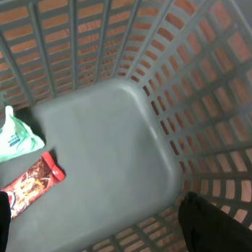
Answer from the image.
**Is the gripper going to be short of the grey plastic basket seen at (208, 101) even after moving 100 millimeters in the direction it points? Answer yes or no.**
Yes

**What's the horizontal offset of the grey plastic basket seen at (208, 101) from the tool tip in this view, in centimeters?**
13.1 centimeters right or so.

